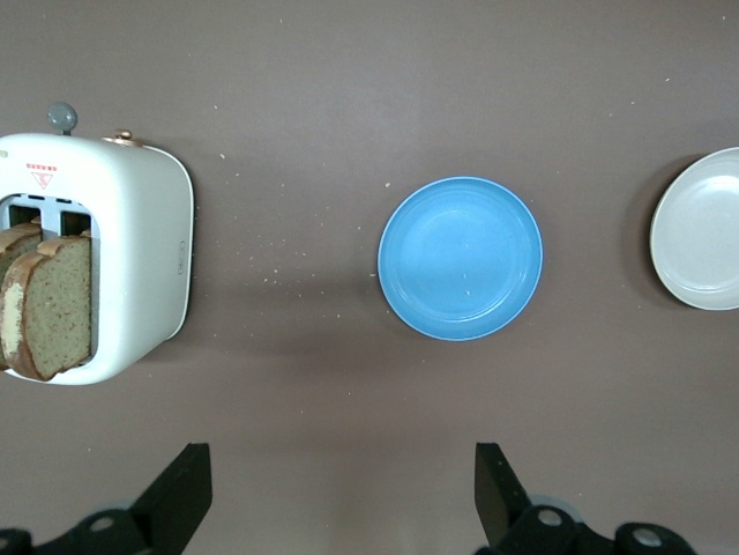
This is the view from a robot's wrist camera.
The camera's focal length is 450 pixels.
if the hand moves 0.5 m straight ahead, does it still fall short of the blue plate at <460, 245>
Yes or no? no
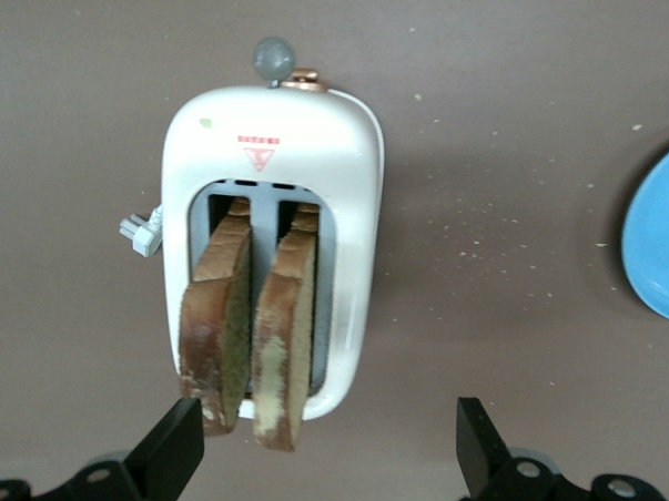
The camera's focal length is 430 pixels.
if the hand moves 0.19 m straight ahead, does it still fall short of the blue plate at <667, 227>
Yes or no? yes
